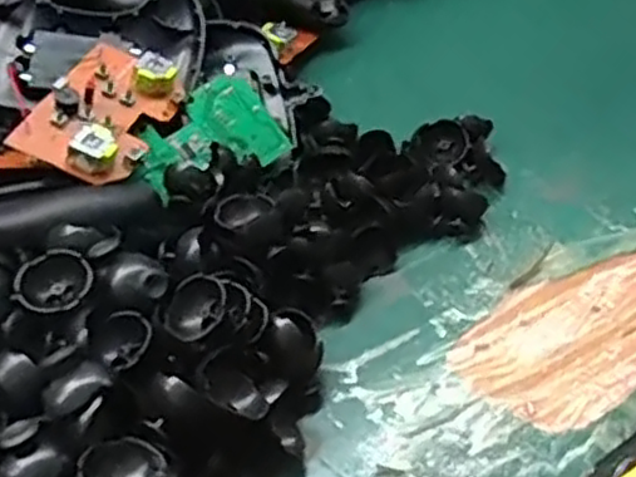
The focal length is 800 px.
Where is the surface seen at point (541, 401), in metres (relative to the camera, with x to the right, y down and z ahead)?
(0.100, 0.073, 0.356)

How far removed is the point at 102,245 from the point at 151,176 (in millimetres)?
69

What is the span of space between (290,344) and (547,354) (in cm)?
12.2

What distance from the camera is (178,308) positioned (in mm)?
338

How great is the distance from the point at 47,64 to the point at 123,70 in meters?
0.043

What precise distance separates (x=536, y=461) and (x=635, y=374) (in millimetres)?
67

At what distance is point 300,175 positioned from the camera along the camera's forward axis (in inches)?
16.72

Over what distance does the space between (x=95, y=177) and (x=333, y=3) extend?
23.5 centimetres

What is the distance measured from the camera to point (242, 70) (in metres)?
0.476

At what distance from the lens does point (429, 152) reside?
46.1 centimetres

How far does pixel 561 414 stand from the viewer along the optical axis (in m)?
0.351

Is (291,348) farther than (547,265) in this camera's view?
No

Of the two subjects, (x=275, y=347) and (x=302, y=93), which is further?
(x=302, y=93)

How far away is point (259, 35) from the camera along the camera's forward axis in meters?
0.481

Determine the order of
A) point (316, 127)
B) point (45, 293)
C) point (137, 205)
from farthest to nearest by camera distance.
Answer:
point (316, 127) → point (137, 205) → point (45, 293)

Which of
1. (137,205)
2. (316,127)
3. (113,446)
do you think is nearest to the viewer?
(113,446)

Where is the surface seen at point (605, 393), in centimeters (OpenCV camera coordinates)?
(13.0, 7.0, 35.7)

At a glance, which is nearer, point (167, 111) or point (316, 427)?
point (316, 427)

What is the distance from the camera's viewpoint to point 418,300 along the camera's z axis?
15.72 inches

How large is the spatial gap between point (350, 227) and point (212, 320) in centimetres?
11.0

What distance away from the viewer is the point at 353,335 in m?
0.388

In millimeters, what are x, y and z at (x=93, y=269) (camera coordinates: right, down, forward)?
(-91, 12, 339)

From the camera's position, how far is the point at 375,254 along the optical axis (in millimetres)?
408
